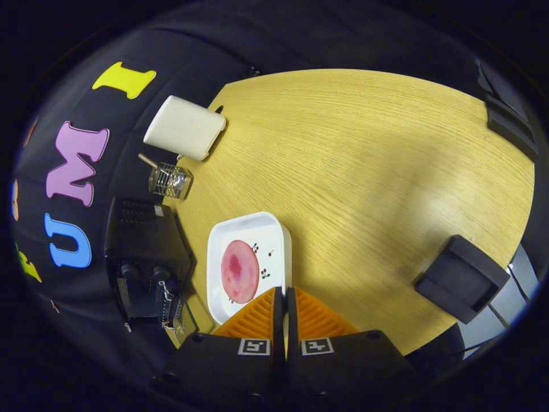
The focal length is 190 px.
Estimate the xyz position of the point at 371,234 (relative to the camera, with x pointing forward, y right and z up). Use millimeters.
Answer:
(153, 88, -29)

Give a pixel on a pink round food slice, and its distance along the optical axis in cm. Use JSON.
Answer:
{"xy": [239, 272], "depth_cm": 20.2}

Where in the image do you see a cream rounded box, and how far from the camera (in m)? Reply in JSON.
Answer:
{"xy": [185, 127], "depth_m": 0.328}

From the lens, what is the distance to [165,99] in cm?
52.7

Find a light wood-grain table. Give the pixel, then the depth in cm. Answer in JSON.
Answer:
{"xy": [374, 172], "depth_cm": 16.6}

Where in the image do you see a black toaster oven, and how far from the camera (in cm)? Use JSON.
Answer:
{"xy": [148, 260], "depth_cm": 26.9}

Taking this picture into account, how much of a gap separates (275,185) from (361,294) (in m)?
0.18

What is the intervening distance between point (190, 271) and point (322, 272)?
0.30m

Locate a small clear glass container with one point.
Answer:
[170,181]

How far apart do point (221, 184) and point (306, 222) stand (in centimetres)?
20.3

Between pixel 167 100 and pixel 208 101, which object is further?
pixel 208 101

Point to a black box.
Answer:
(461, 278)

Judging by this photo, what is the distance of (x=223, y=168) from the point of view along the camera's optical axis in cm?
35.0

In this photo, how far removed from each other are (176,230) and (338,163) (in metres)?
0.40

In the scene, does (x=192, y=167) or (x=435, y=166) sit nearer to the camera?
(x=435, y=166)

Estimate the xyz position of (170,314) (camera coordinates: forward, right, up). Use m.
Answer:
(0.352, -0.281, -0.317)

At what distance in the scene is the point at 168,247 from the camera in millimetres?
334

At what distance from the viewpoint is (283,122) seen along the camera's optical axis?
27.7 centimetres

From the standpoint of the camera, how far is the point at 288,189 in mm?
232

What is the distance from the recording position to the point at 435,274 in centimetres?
9.7

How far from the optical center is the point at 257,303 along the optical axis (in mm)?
112

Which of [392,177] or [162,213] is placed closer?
[392,177]

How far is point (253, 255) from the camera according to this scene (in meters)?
0.19
